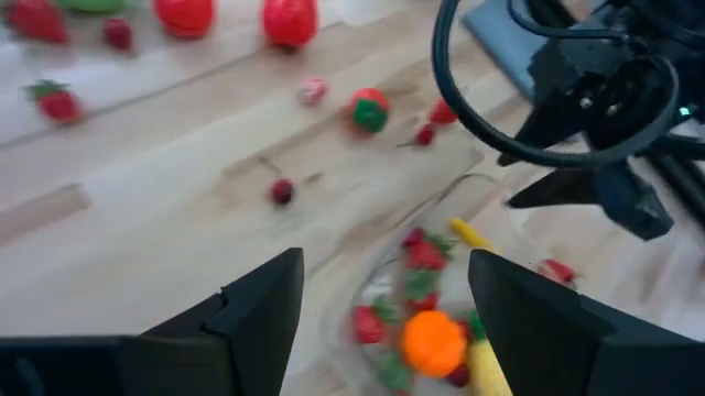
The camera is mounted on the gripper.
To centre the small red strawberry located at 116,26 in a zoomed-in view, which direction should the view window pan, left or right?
left
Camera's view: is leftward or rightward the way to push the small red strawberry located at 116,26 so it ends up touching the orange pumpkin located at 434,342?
rightward
